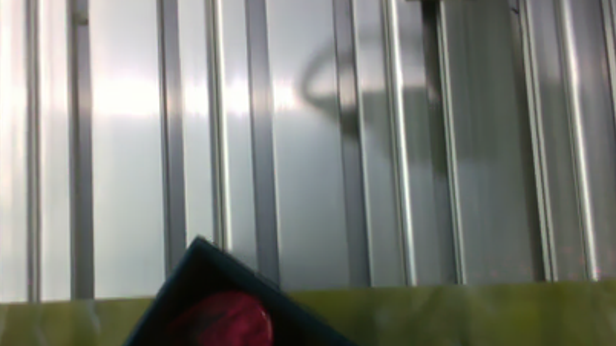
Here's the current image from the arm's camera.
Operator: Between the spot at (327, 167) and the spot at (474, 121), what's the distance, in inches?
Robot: 2.7 inches
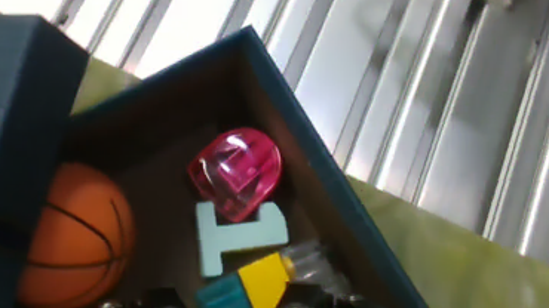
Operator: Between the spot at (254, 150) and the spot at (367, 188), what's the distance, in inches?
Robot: 2.6 inches
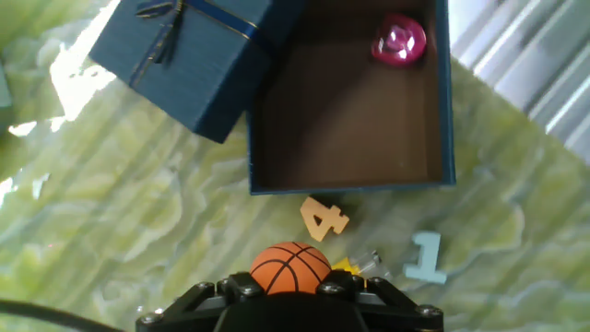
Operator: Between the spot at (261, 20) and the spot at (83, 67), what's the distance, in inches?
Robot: 7.9 inches
